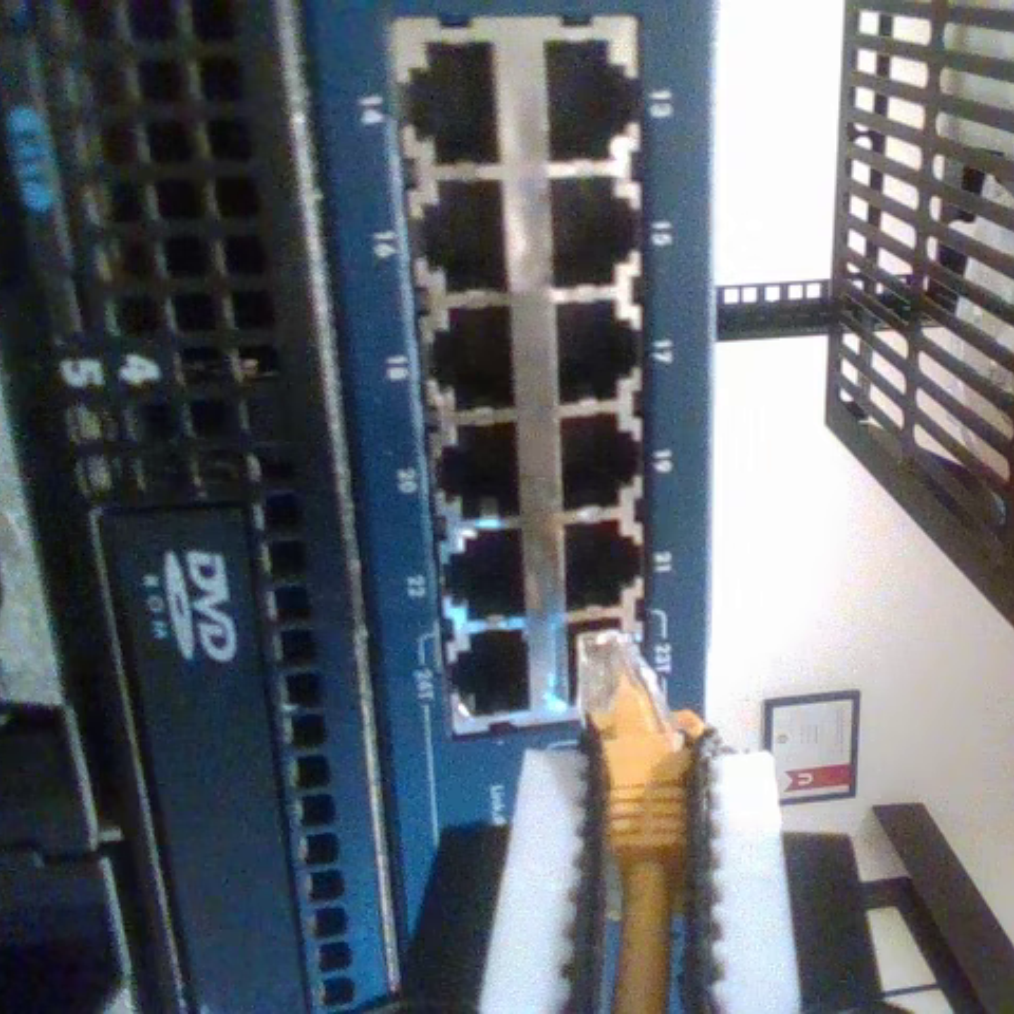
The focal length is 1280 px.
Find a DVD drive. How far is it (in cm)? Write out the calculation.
Pixel: (191, 700)
Endpoints: (146, 774), (275, 750)
Size in the image = sqrt((275 - 146)^2 + (774 - 750)^2) = 131 px
Real size: about 1.4 cm
Depth = focal length * real size / size in the image = 1280 * 1.4 / 131 = 13.7 cm
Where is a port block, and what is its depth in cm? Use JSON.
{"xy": [522, 381], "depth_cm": 15.1}
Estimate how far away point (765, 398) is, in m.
3.609
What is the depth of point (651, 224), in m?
0.147
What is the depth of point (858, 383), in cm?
56.8
